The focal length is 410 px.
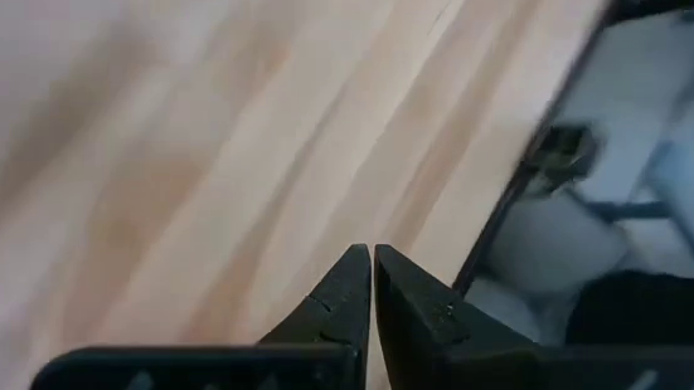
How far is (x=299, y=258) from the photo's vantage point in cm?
29.0

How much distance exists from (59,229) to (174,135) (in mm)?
79

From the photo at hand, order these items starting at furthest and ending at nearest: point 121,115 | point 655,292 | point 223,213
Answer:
point 655,292, point 223,213, point 121,115

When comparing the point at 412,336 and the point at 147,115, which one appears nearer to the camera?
the point at 412,336

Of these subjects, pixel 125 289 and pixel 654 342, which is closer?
pixel 125 289

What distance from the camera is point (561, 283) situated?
0.749 meters

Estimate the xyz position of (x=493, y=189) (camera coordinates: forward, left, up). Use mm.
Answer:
(388, -137, 5)

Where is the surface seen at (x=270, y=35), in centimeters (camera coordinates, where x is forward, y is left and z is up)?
(26.3, 5.0, 10.4)

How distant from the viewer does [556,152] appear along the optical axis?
0.359m

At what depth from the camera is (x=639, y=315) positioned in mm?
642

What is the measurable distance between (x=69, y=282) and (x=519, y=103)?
1.275ft

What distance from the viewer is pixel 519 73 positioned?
0.391 m

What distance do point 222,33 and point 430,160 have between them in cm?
18.9

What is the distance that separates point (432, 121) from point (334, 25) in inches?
4.46

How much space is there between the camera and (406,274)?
3.38 inches

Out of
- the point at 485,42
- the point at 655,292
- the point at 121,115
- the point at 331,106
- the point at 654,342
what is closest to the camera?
the point at 121,115

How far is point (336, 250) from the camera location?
0.306 metres

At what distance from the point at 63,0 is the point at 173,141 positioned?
0.089 metres

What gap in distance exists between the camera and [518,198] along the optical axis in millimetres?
390

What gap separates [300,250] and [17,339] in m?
0.167

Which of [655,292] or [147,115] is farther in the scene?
[655,292]

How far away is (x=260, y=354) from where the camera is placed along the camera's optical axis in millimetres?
35

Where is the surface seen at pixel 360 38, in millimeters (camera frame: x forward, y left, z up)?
(298, -10, 115)
